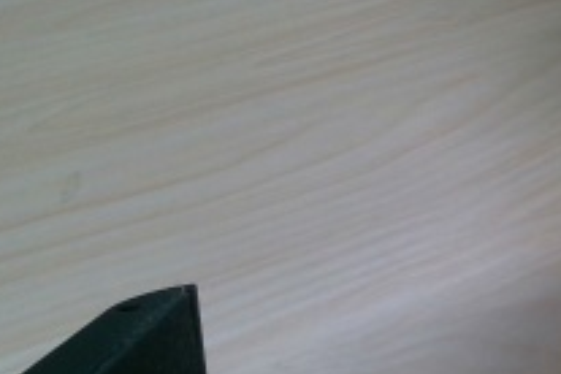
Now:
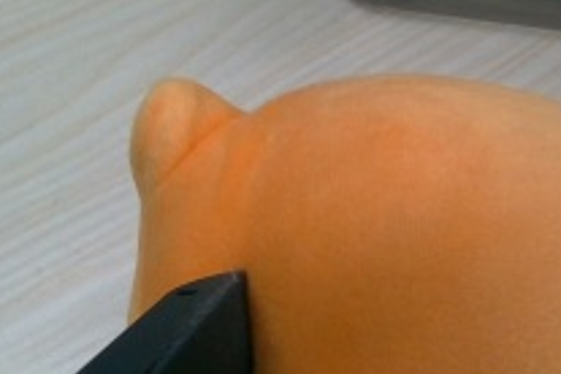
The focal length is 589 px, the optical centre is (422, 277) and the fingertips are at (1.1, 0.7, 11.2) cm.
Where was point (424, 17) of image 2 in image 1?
out of view
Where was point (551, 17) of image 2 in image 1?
out of view
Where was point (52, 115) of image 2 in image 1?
[368, 142]
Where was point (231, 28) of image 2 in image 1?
[514, 93]
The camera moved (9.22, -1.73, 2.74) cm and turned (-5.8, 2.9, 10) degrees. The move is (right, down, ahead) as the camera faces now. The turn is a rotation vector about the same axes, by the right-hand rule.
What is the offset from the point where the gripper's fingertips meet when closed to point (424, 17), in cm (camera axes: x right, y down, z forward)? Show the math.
Same point in image 1: out of view, so can't triangulate
Estimated depth ≈ 25.4 cm
Right of the camera = (x - centre x) * depth / focal length = (424 - 422) * 25.4 / 589 = 0.1 cm
Down from the camera = (y - centre y) * depth / focal length = (17 - 277) * 25.4 / 589 = -11.2 cm
From the fingertips = (right, down, depth) - fingertips = (0.1, -11.2, 25.4) - (1.1, 0.7, 11.2) = (-1.0, -11.9, 14.2) cm
Between the fingers? no
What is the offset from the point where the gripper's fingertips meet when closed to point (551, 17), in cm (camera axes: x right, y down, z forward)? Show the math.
Same point in image 1: out of view, so can't triangulate
Estimated depth ≈ 24.7 cm
Right of the camera = (x - centre x) * depth / focal length = (551 - 422) * 24.7 / 589 = 5.4 cm
Down from the camera = (y - centre y) * depth / focal length = (17 - 277) * 24.7 / 589 = -10.9 cm
From the fingertips = (right, down, depth) - fingertips = (5.4, -10.9, 24.7) - (1.1, 0.7, 11.2) = (4.3, -11.6, 13.5) cm
Between the fingers? no
